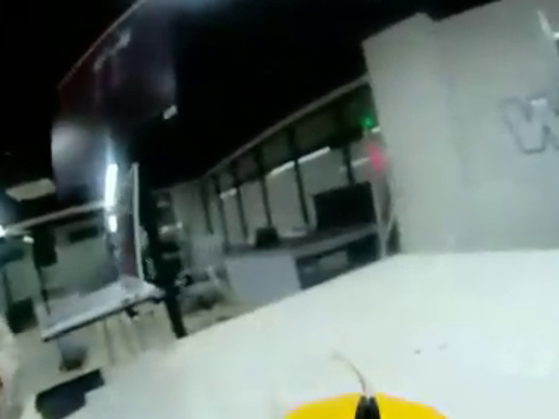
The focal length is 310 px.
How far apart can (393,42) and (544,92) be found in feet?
4.72

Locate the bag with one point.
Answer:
(351, 372)

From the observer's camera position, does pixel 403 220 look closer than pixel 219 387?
No

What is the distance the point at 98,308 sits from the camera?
522 millimetres

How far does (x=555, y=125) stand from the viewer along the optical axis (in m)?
1.67

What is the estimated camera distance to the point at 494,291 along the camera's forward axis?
0.48 m

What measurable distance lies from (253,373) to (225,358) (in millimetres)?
97

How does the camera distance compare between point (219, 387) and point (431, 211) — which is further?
point (431, 211)

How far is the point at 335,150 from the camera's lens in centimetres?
380.3

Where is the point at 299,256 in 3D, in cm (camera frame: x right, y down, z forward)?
(14.4, 33.9, 227.8)

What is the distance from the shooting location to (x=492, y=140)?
210.0 cm

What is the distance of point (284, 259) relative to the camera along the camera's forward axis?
2.29 metres

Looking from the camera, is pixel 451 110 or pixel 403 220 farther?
pixel 403 220

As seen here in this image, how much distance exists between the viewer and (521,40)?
5.826 ft

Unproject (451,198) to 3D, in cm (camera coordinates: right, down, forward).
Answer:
(138.2, -12.0, 230.3)

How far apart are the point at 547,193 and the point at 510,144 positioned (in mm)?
1397

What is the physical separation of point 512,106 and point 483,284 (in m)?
2.22

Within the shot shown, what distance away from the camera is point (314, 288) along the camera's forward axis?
883mm
